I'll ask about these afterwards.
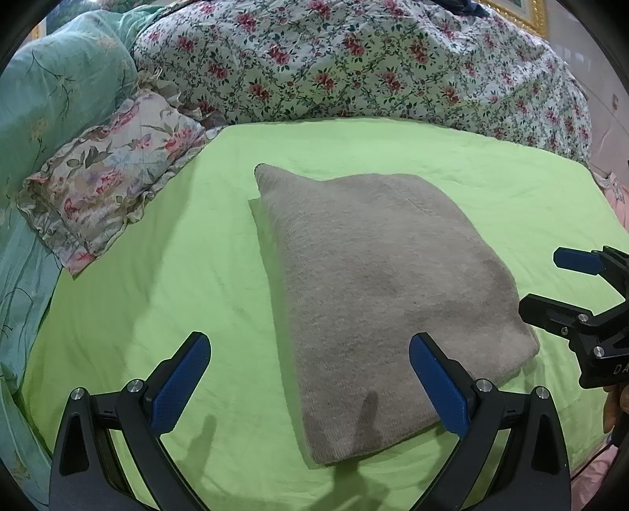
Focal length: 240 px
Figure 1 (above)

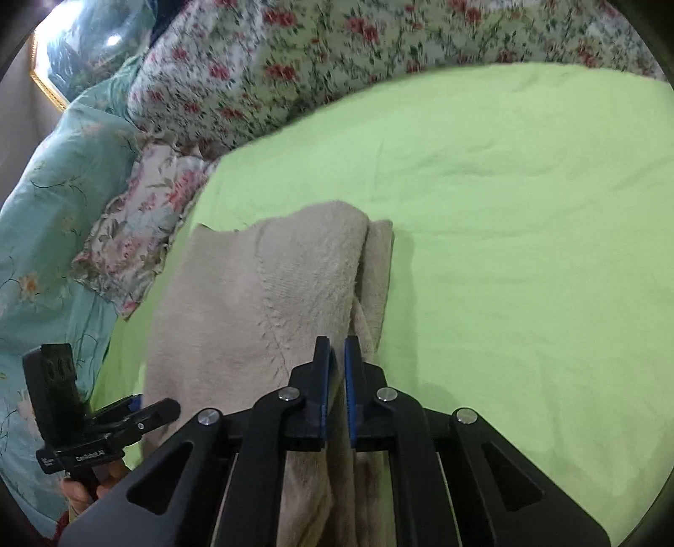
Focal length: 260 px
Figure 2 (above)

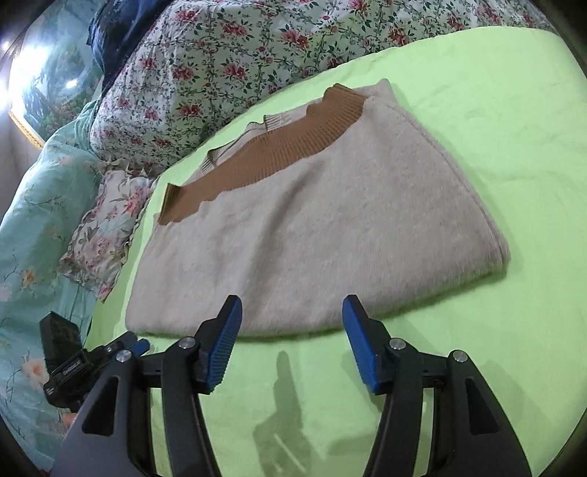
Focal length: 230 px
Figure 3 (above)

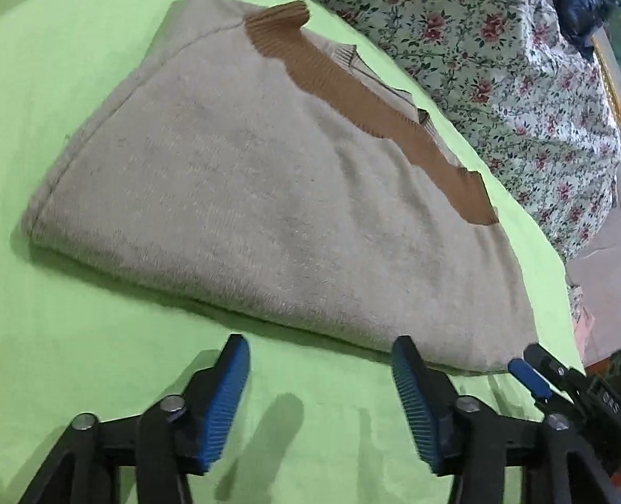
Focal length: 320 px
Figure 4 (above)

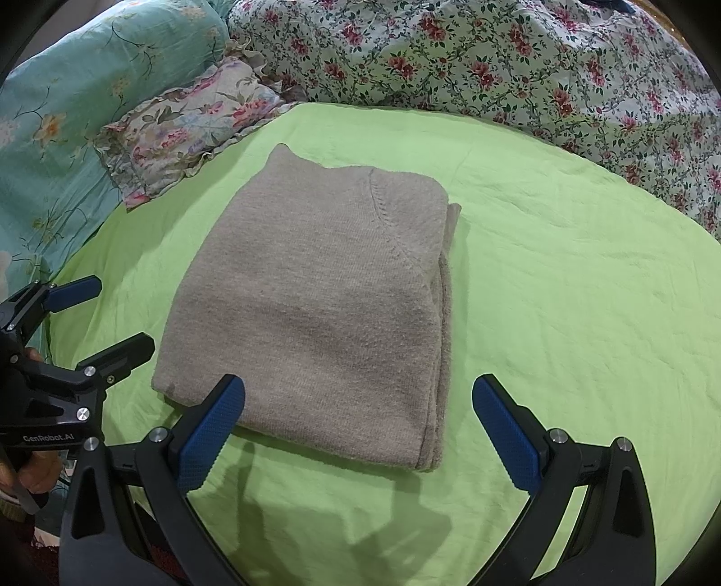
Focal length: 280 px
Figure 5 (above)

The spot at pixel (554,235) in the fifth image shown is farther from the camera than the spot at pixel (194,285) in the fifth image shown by 60 mm.
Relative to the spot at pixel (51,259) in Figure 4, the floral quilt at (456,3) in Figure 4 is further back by 246 mm.
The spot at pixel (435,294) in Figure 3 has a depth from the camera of 108 mm.
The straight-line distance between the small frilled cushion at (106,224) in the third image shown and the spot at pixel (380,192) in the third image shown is 719 mm.
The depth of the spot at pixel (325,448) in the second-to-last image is 138 mm.
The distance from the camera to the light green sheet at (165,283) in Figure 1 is 265 mm.
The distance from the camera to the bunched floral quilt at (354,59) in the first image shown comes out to 353 mm.
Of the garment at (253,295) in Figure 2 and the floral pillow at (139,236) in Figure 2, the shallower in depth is the garment.
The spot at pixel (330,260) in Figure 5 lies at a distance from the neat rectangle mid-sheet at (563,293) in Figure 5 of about 226 mm.
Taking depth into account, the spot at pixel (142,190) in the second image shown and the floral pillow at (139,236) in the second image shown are 109 mm apart.
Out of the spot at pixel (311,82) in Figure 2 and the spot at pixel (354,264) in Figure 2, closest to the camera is the spot at pixel (354,264) in Figure 2.
